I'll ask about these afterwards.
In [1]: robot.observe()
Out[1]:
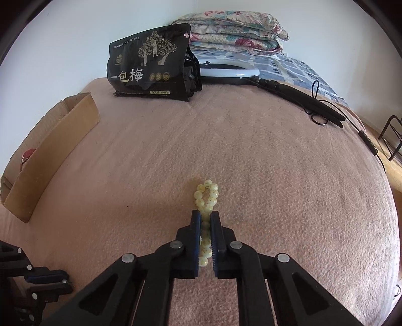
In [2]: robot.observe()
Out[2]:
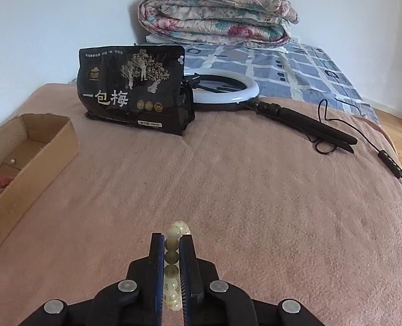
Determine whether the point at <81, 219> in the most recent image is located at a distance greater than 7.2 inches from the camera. Yes.
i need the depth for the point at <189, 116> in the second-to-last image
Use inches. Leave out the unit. 8.9
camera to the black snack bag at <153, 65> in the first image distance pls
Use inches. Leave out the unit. 9.2
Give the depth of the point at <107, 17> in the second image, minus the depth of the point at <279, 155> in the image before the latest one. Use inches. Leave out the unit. 26.0
